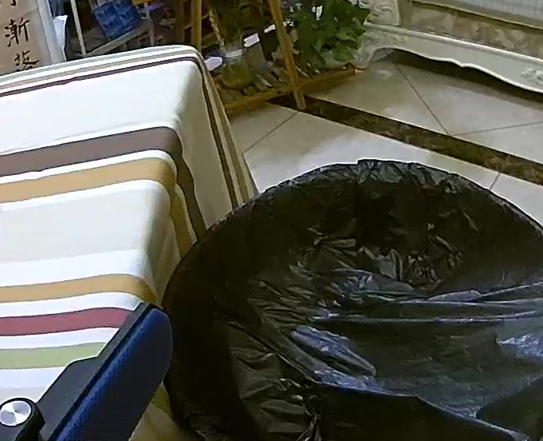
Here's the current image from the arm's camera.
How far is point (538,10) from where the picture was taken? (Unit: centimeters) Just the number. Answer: 119.1
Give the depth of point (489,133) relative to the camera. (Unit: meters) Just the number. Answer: 1.360
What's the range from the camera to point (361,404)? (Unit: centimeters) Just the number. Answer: 31.6
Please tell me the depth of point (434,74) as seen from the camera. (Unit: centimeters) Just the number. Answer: 165.4
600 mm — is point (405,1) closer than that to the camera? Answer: no
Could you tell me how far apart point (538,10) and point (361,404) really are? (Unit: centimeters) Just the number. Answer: 134.6
